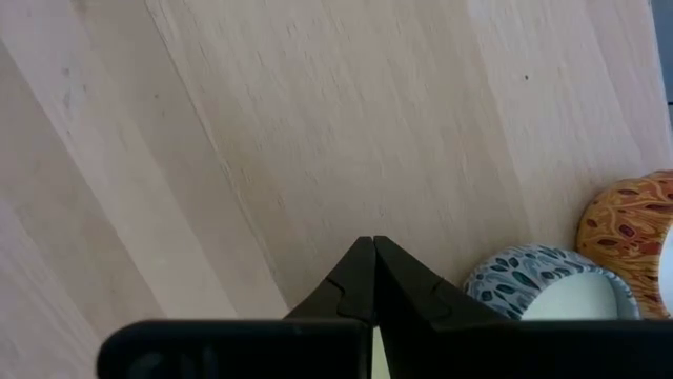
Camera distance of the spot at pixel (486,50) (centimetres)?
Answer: 13.6 centimetres
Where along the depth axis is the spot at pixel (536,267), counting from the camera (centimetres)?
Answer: 11.7 centimetres
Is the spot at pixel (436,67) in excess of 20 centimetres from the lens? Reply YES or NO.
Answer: NO
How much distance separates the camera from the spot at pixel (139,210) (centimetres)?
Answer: 24.8 centimetres
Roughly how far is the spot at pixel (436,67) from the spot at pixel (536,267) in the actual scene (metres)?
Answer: 0.081 metres
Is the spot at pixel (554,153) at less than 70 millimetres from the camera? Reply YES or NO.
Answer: NO
